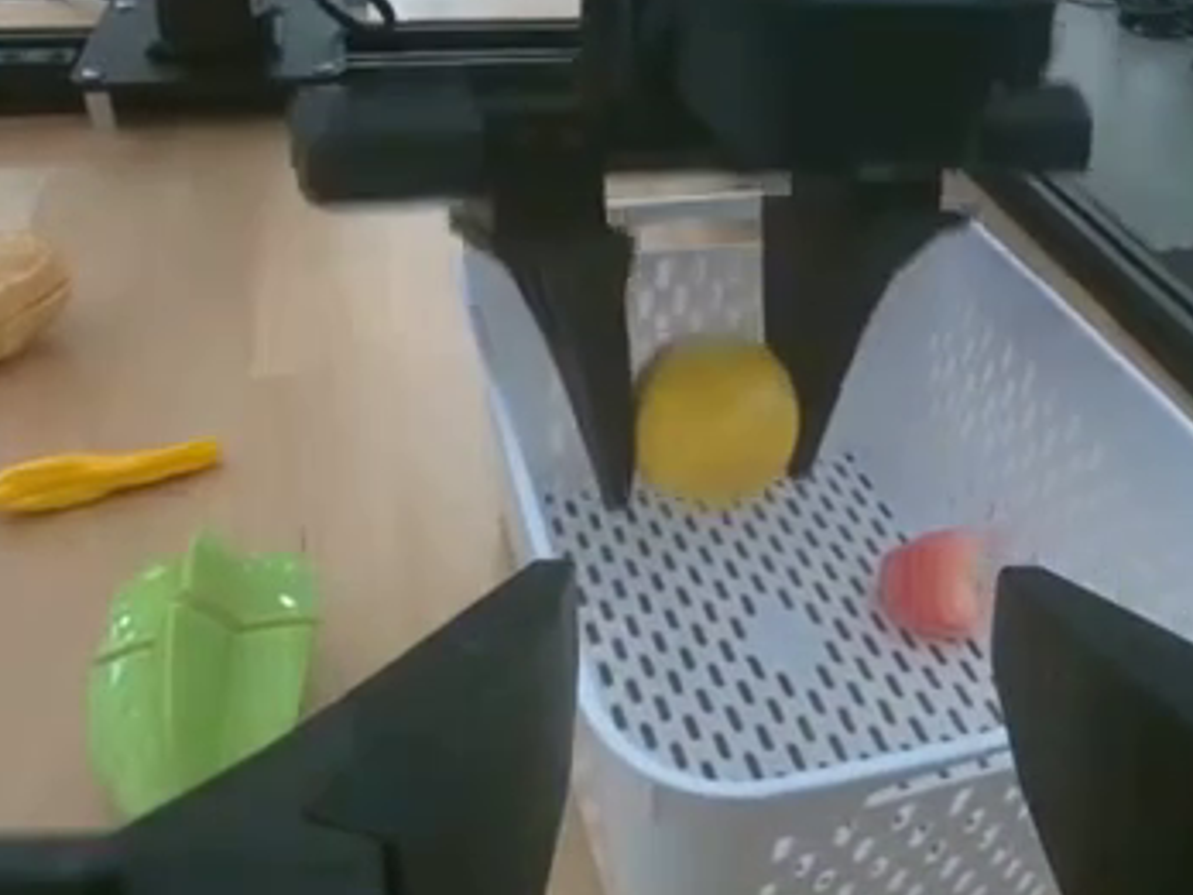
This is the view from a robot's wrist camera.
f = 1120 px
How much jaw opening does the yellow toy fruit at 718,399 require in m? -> about 0.038 m
